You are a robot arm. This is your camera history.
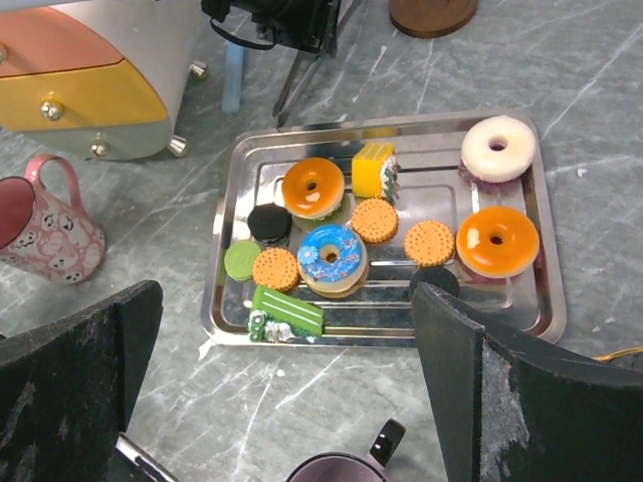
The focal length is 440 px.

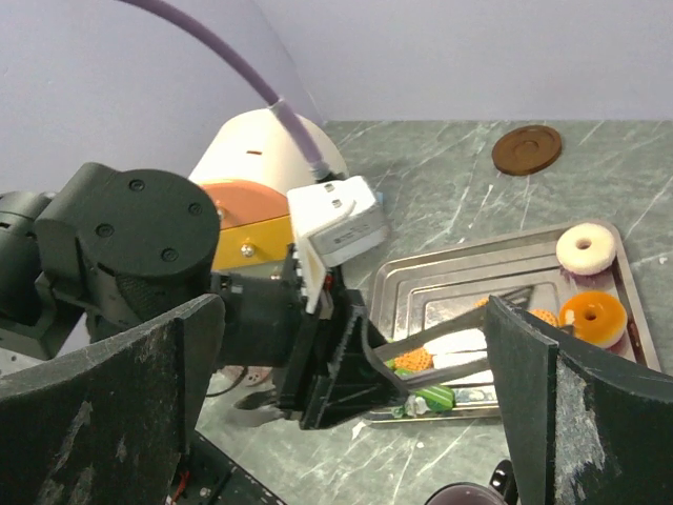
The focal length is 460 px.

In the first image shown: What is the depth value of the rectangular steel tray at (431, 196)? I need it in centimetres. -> 46.6 centimetres.
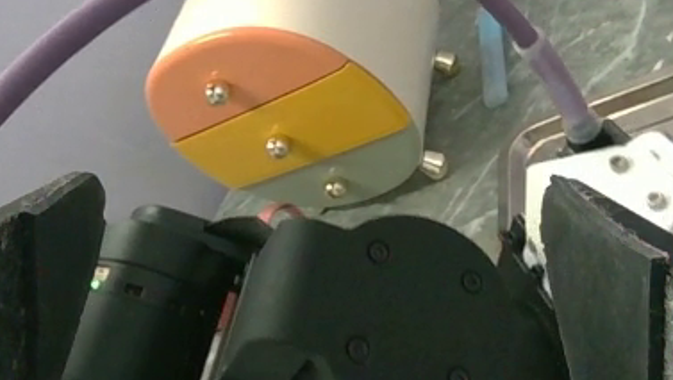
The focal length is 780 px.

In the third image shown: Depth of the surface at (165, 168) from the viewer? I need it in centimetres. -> 92.2 centimetres.
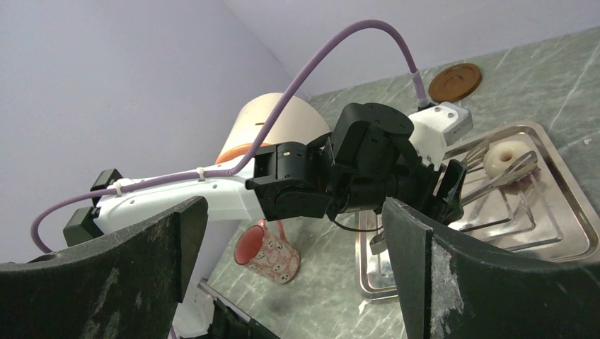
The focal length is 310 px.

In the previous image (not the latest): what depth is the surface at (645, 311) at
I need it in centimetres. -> 9.9 centimetres.
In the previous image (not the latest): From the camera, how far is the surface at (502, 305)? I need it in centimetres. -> 21.3 centimetres.
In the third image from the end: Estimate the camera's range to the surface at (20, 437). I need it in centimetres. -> 6.7 centimetres.
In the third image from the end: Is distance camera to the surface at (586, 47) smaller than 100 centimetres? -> Yes.
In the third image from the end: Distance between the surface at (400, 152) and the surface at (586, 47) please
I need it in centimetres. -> 36.9 centimetres.
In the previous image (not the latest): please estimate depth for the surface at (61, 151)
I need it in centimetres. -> 84.5 centimetres.
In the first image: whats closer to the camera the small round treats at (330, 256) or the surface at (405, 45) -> The small round treats at (330, 256).
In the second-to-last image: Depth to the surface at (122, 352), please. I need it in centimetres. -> 24.9 centimetres.
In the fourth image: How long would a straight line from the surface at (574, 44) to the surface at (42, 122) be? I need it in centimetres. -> 105.3 centimetres.
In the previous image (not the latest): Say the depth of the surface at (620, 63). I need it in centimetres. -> 63.9 centimetres.
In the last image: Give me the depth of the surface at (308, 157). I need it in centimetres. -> 33.1 centimetres.
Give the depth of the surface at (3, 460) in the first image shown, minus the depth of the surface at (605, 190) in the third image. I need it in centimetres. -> -17.5 centimetres.
